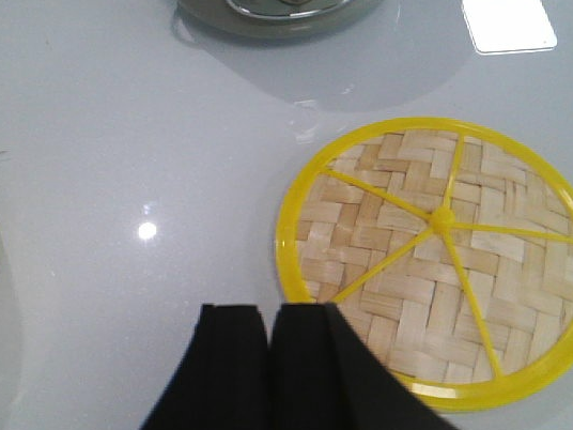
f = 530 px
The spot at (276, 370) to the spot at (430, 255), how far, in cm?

Around 26.8 centimetres.

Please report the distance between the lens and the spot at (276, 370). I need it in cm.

Around 9.9 centimetres.

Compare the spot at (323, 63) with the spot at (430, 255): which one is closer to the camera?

The spot at (430, 255).

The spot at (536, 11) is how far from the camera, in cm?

Around 51.4 centimetres.

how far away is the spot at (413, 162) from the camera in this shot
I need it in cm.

Around 39.4 centimetres.

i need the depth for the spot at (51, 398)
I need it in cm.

Around 34.6 centimetres.

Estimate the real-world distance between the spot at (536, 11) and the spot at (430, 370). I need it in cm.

Around 37.6 centimetres.

